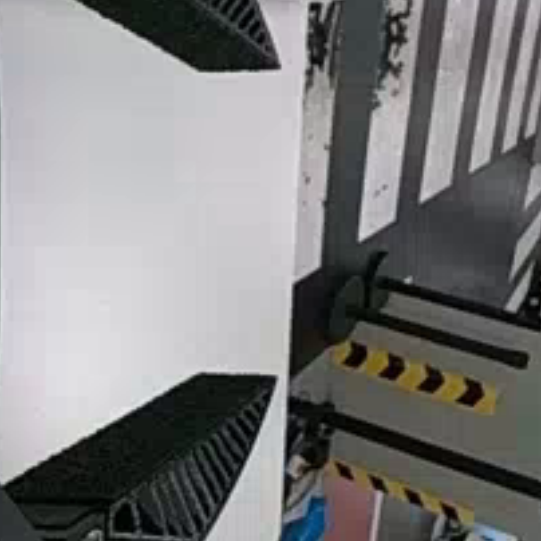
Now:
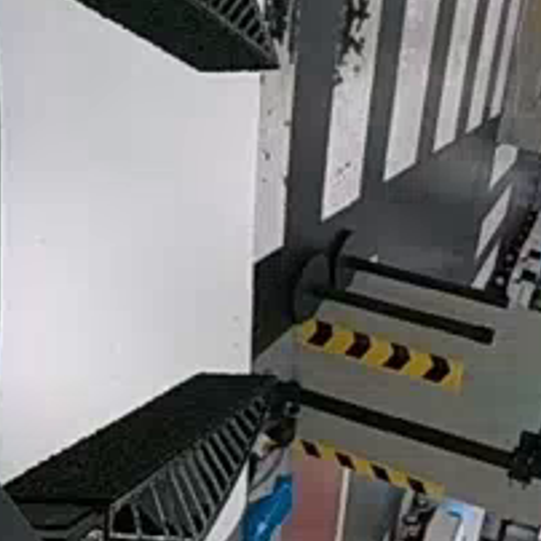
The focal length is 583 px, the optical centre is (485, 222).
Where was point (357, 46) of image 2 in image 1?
[395, 71]
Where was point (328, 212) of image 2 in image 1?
[364, 234]
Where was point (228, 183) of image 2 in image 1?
[269, 219]
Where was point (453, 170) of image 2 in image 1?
[488, 190]
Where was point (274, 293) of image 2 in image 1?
[311, 313]
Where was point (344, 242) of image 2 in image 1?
[379, 263]
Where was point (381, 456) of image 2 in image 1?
[414, 481]
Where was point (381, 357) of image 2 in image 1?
[415, 380]
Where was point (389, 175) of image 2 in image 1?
[425, 197]
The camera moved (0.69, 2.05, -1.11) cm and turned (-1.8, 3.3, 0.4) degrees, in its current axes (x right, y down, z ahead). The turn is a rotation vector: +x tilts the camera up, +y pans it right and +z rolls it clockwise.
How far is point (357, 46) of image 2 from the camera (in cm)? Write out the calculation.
Match in image 1: (395, 71)
Lens distortion: small
With the camera's turn undone = (395, 71) rotated by (1.8, -3.3, -0.4) degrees = (358, 50)
Shift in y = 50 - 46 = 4 px, too small to triangulate
Depth by eye ≈ 257.9 cm
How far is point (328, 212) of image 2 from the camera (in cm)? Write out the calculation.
Match in image 1: (364, 234)
Lens distortion: small
With the camera's turn undone = (364, 234) rotated by (1.8, -3.3, -0.4) degrees = (329, 217)
Shift in y = 217 - 212 = 5 px, too small to triangulate
Depth by eye ≈ 272.5 cm
